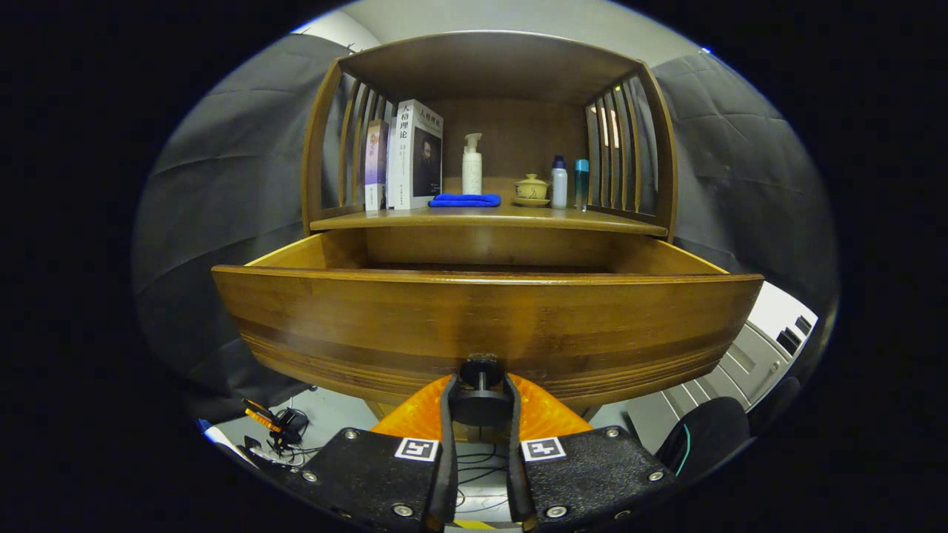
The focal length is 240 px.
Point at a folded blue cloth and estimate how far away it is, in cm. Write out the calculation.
Location: (465, 200)
Edges: (430, 200), (501, 200)
Size in the image = 501 - 430 = 71 px
Actual size ≈ 14.4 cm
Depth = focal length × actual size / size in the image = 240 × 14.4 / 71 = 48.7 cm
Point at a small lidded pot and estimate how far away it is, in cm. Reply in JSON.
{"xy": [531, 189], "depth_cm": 47.3}
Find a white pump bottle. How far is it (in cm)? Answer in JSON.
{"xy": [472, 163], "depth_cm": 47.4}
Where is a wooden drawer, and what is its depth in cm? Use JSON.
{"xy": [484, 322], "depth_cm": 13.4}
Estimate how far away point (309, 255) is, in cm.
26.9
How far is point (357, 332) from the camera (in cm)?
14.1
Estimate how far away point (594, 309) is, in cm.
12.8
